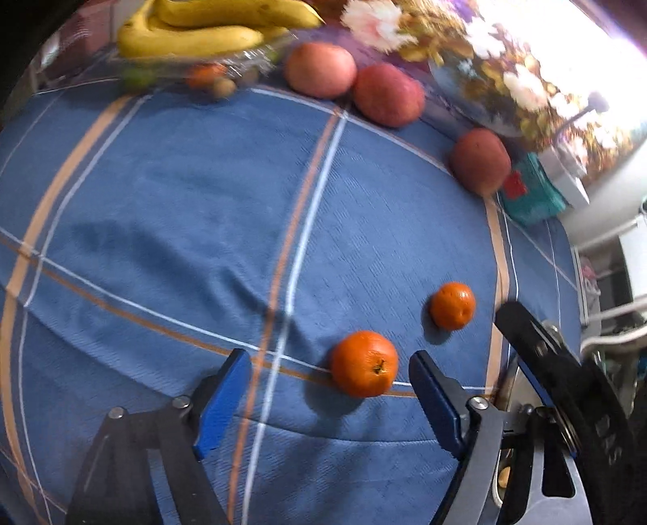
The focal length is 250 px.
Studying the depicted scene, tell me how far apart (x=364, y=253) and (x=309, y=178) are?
0.069m

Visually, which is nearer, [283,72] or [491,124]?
[283,72]

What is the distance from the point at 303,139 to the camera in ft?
0.592

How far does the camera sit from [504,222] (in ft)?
0.843

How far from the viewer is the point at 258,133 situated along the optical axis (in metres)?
0.169

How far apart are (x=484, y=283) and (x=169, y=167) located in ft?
0.944

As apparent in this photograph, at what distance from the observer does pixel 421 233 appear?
195 millimetres

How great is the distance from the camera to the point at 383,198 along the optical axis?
19.0 cm

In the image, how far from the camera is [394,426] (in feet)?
0.490

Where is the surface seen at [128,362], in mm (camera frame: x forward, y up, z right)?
(105, -46, -116)

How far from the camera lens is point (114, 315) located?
0.108 m

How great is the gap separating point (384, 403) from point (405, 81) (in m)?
0.290

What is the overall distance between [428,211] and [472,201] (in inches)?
3.39

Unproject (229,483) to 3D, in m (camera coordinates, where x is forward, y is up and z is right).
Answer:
(0.106, -0.121, -0.060)

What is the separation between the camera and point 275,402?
13.0 centimetres

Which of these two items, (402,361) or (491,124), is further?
(491,124)

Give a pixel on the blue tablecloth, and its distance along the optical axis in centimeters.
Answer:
[170,226], 13.1 centimeters

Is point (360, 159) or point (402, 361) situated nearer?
point (402, 361)
